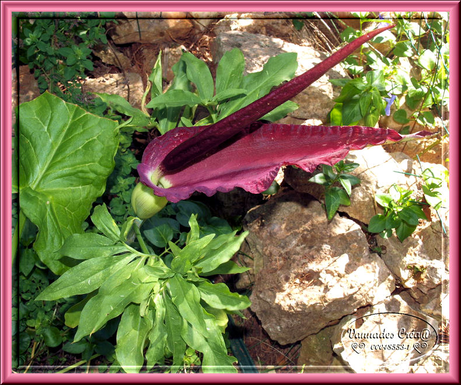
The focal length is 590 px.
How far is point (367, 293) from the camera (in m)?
0.854
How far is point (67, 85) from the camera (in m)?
0.921
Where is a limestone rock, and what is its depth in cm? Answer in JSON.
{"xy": [310, 267], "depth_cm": 85.0}
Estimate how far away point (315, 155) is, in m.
0.666
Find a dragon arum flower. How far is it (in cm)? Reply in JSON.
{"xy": [254, 144], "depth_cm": 69.4}
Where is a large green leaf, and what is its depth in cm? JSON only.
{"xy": [62, 169], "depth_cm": 74.8}
